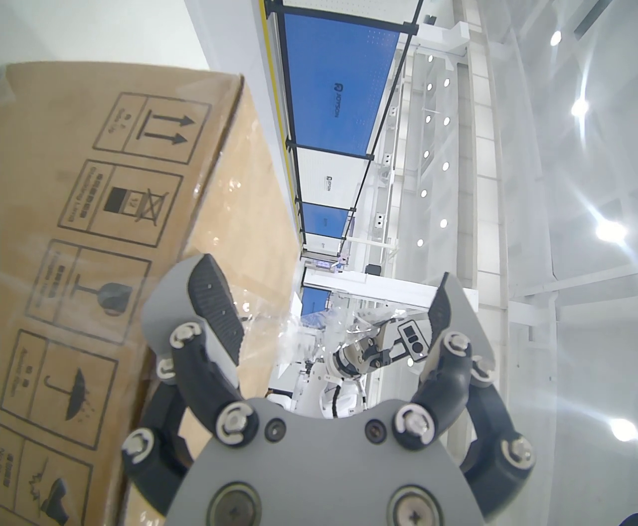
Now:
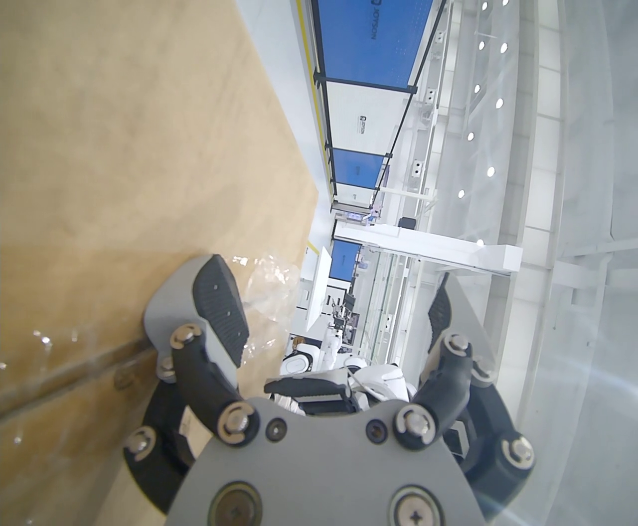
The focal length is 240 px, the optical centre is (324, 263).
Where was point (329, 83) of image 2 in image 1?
[299, 149]
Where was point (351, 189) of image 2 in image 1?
[320, 238]
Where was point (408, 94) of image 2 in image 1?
[367, 160]
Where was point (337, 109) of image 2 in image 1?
[306, 170]
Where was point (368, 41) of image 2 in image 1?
[332, 118]
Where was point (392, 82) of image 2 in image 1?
[353, 150]
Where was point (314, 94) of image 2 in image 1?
[286, 157]
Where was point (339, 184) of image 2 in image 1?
[308, 234]
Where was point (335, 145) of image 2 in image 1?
[304, 200]
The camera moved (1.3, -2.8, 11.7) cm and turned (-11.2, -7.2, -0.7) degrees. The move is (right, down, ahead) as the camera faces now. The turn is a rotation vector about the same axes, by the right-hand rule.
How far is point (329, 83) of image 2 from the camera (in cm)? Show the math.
Same point in image 1: (299, 149)
Lens distortion: small
Corrected for the turn = (299, 149) rotated by (11.2, 7.2, 0.7) degrees = (330, 85)
Parallax in y = 85 - 83 = 2 px, too small to triangulate
Depth ~ 268.7 cm
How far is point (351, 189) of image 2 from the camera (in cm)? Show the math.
Same point in image 1: (320, 238)
Lens distortion: small
Corrected for the turn = (320, 238) rotated by (11.2, 7.2, 0.7) degrees = (351, 189)
Parallax in x = 351 - 351 = 0 px, too small to triangulate
Depth ~ 561.8 cm
